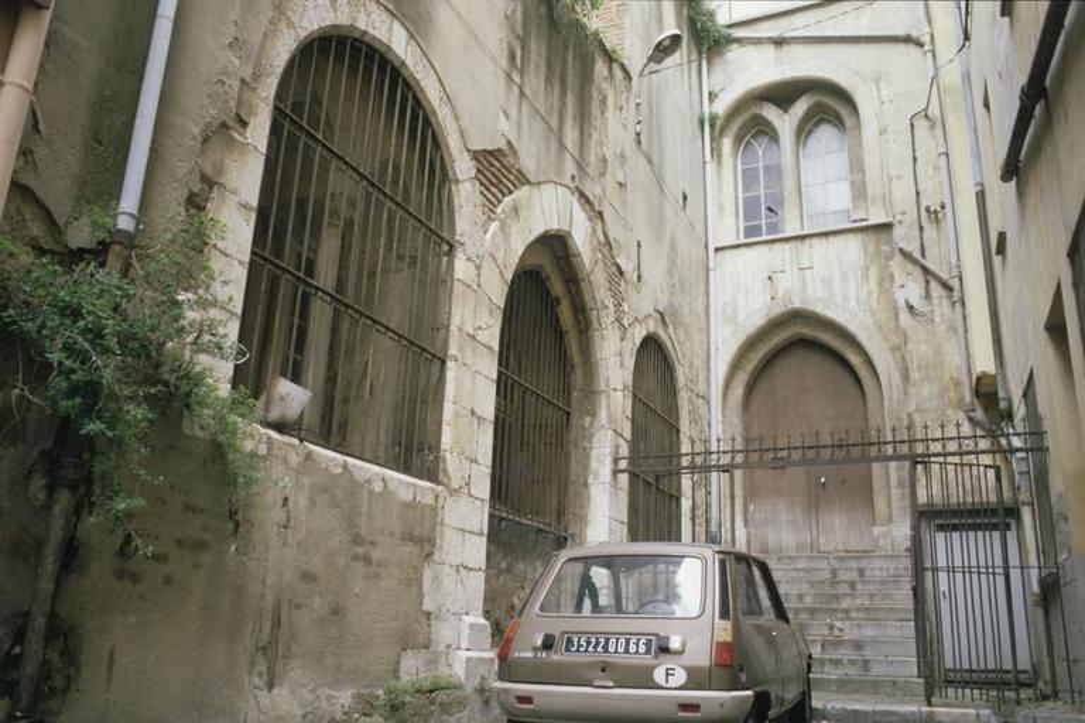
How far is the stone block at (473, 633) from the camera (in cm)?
701.6
